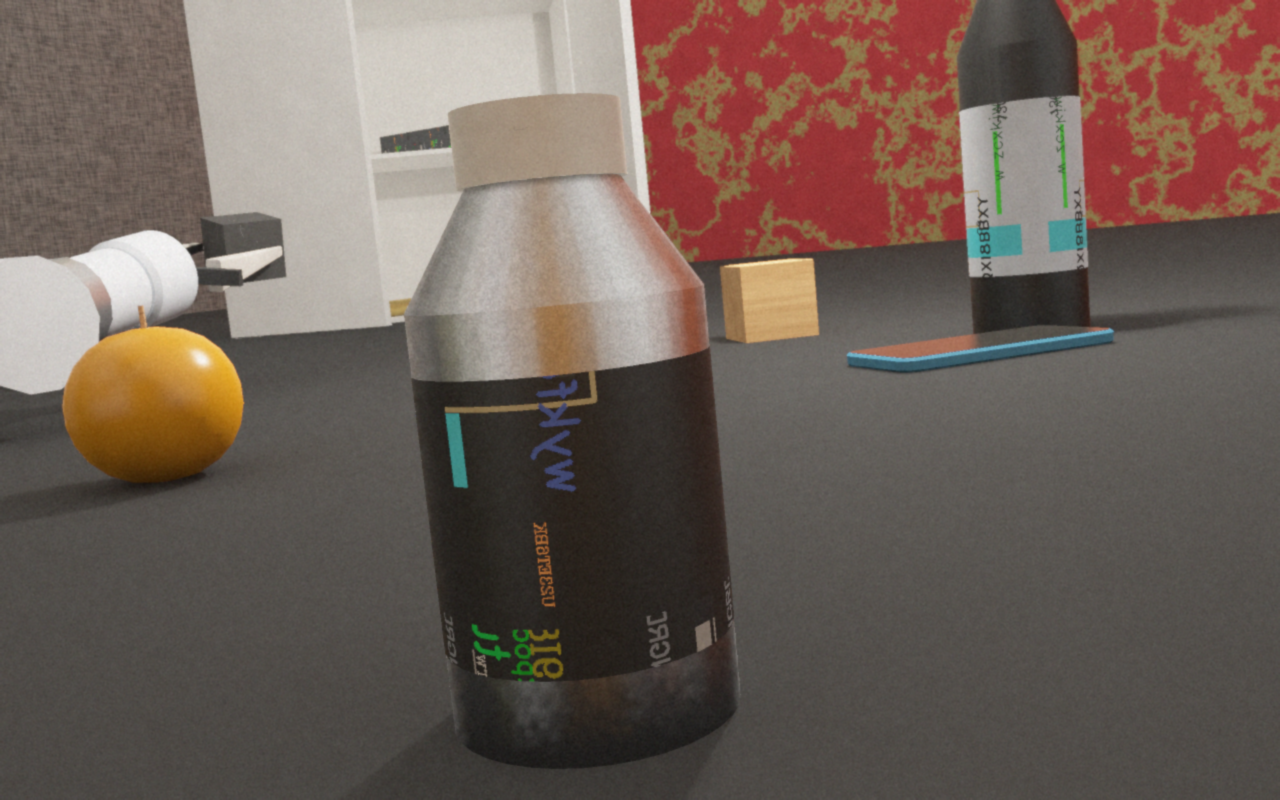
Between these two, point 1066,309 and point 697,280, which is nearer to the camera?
point 697,280

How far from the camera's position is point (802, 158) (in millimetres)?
3974

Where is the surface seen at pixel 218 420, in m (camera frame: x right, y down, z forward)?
(-0.182, 0.009, 0.510)

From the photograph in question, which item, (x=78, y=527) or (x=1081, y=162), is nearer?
(x=78, y=527)

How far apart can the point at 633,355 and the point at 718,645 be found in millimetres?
54

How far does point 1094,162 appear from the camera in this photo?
3.421 meters

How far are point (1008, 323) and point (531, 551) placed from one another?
0.645 m

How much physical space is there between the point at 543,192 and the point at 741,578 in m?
0.132

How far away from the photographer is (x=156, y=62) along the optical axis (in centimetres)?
388.2

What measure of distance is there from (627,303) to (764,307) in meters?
0.734

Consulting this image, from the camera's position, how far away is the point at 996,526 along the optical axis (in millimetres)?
316

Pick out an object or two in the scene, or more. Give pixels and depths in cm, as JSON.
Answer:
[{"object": "phone", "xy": [978, 348], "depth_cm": 65.6}, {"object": "cube", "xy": [244, 240], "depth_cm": 99.3}]

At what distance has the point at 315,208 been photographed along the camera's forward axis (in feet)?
5.586

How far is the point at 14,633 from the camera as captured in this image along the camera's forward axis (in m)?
0.306

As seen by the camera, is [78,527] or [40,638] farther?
[78,527]

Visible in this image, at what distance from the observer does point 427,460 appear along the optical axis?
0.201 m

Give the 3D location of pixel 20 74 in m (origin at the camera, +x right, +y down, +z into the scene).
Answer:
(-1.851, -0.973, 3.532)

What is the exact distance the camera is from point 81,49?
3.681 m
